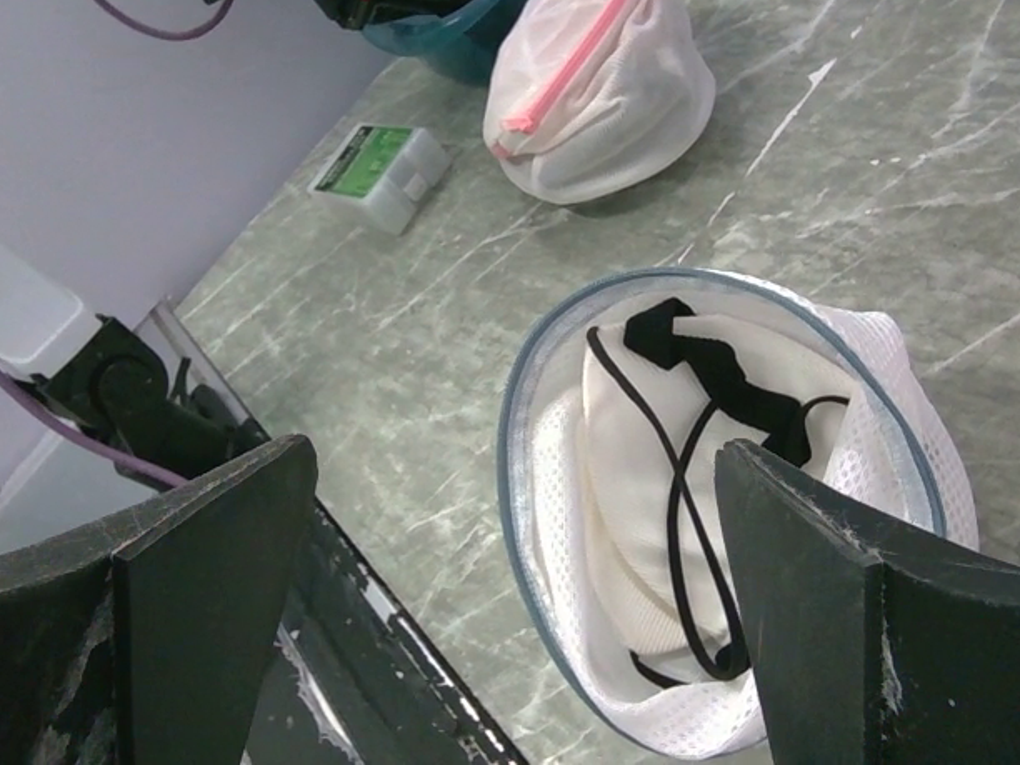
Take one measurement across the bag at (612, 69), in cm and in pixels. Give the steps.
Physical span: about 13.6 cm
Edge pixels: (485, 119), (690, 39)
Span in pixels = sqrt((690 - 485)^2 + (119 - 39)^2) = 220 px
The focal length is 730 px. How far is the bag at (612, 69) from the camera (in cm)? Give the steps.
Depth = focal length * physical span / span in pixels = 730 * 13.6 / 220 = 45.1 cm
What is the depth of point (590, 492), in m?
0.29
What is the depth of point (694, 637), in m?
0.27
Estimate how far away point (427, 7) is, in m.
0.62
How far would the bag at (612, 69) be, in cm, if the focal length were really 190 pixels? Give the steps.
Depth = focal length * physical span / span in pixels = 190 * 13.6 / 220 = 11.7 cm
